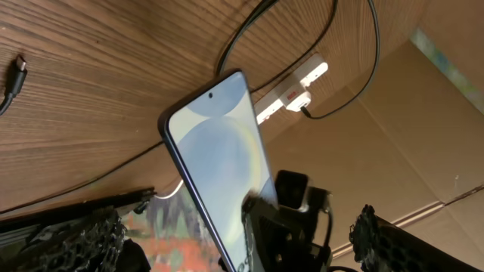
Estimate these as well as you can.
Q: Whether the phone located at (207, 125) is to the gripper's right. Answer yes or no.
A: No
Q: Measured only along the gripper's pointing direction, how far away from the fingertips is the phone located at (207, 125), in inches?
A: 2.8
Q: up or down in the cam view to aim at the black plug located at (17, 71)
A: up
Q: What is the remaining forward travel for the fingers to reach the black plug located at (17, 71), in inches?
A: 4.2
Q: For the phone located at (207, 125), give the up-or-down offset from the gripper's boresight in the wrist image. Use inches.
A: up: 0.4
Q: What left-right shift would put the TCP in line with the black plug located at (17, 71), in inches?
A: left: 6.3
